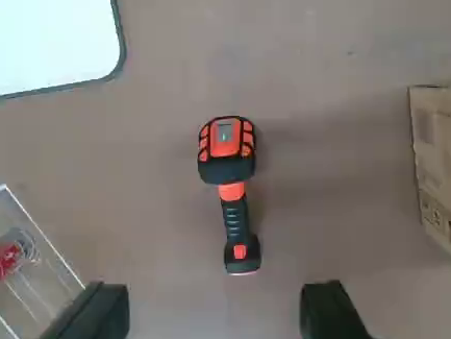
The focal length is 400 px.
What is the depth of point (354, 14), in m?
0.504
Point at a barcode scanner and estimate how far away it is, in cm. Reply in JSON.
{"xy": [226, 140], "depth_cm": 48.3}
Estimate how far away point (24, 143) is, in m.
0.563
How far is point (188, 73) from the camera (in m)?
0.531
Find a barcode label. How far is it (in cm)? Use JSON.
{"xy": [423, 119], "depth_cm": 48.6}
